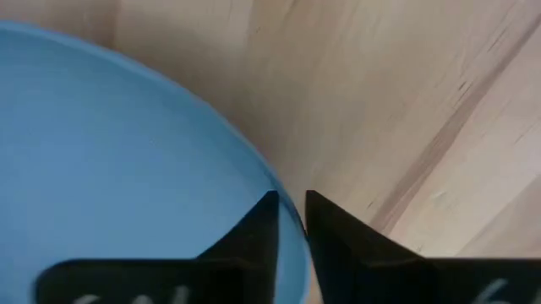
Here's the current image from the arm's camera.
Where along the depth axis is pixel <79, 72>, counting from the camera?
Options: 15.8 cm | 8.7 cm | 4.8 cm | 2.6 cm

8.7 cm

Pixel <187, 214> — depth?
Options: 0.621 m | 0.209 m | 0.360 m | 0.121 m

0.121 m

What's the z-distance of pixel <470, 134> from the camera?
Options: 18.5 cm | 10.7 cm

10.7 cm

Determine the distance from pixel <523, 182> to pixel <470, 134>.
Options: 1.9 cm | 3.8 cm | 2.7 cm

3.8 cm

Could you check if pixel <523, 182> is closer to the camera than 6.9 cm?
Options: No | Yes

No

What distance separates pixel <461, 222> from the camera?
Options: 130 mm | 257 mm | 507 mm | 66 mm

130 mm

